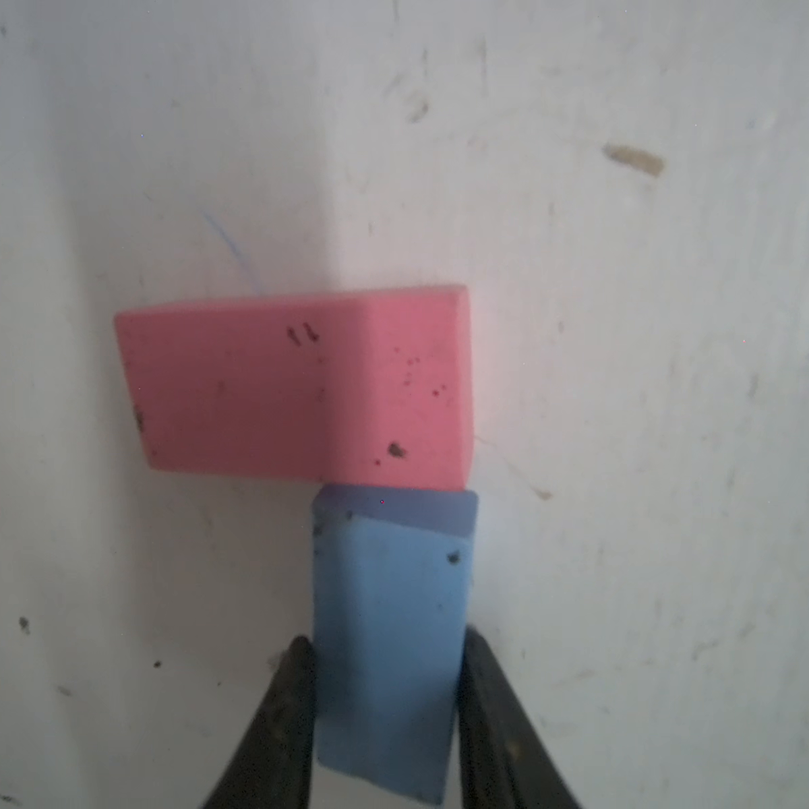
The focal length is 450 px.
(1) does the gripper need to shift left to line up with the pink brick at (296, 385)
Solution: yes
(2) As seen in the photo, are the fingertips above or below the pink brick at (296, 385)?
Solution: below
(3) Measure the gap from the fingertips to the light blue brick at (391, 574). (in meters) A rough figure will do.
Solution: 0.03
